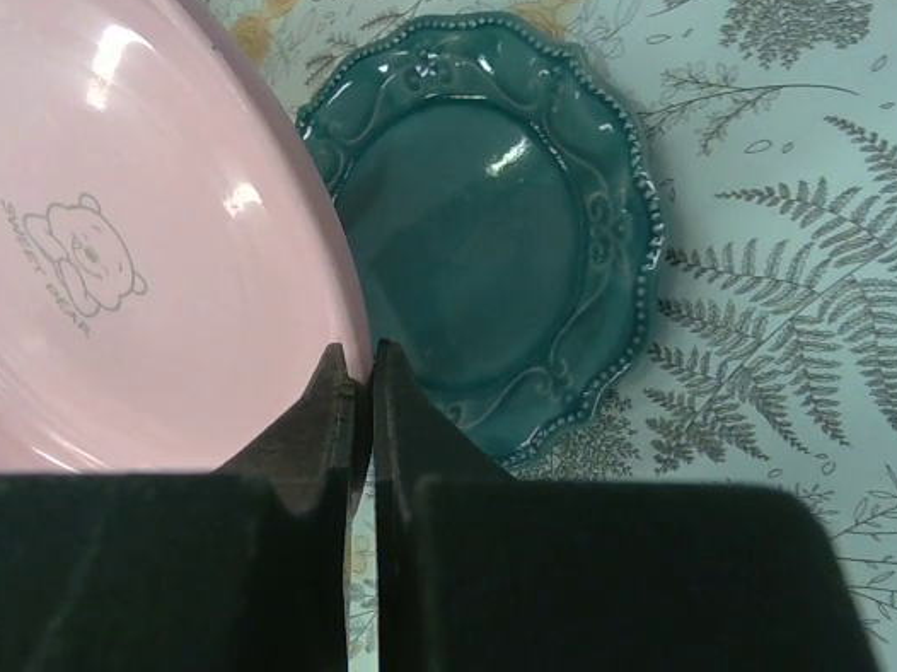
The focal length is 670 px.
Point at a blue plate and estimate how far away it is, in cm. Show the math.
Location: (478, 159)
Edges: (429, 17), (574, 423)
Span in the image = √((574 - 429)² + (423 - 17)²) = 431 px
Physical span ≈ 18.6 cm
Distance from the camera = focal length · physical span / span in the image = 670 · 18.6 / 431 = 28.9 cm
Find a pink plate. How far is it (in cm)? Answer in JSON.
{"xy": [94, 266], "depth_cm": 18.0}
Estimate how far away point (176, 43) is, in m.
0.122
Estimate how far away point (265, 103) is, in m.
0.108
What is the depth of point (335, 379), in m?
0.115
